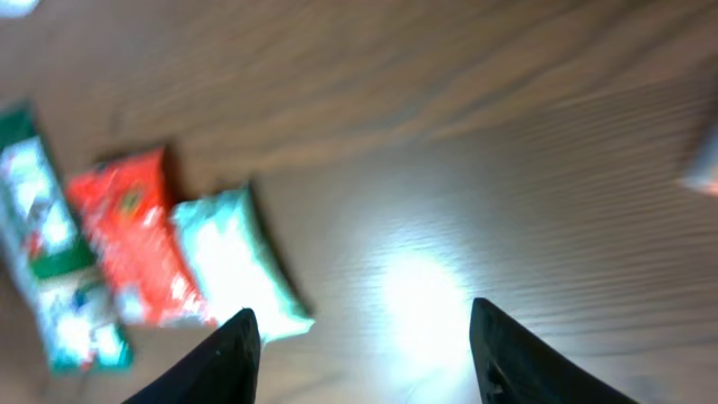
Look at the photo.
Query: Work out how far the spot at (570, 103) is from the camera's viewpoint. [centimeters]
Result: 20.6 cm
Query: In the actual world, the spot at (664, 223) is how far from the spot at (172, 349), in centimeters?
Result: 44.1 cm
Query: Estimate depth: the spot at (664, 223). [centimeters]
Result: 20.6 cm
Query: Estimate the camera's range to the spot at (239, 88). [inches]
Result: 10.8 in
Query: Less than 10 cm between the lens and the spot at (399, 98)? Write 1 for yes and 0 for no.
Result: 0
